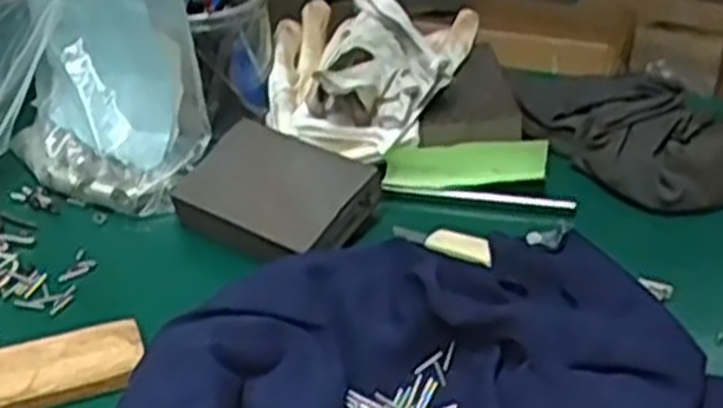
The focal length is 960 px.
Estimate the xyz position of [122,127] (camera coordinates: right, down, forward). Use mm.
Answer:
(-145, -46, 580)

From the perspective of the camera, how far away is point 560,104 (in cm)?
62.1

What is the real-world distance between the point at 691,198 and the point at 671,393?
0.530 feet

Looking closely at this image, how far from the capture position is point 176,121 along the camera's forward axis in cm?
57.7

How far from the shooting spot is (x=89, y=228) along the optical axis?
0.555 metres

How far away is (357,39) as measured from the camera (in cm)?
61.0

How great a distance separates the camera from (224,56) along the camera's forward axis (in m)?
0.614

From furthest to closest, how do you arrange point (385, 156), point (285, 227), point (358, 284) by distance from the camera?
point (385, 156)
point (285, 227)
point (358, 284)

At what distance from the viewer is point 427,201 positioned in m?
0.569

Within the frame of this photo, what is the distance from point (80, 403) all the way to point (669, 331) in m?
0.276

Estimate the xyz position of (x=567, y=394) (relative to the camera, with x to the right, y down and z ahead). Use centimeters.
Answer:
(8.7, 8.1, 40.9)

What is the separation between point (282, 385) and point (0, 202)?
9.88 inches

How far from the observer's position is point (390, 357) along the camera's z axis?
1.451ft

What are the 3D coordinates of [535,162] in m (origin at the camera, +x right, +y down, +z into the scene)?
(0.104, -0.025, 0.578)

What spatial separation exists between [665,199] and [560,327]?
0.146 metres

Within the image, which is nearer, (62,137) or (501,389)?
(501,389)

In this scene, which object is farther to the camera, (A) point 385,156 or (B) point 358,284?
(A) point 385,156

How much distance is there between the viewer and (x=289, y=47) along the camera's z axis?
0.650 m

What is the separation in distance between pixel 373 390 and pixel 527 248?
0.130m

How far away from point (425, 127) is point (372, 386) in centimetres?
20.1

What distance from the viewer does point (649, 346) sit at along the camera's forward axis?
1.421 feet

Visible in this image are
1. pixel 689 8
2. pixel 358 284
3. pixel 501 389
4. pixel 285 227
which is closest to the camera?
pixel 501 389

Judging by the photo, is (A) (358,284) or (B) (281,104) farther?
(B) (281,104)
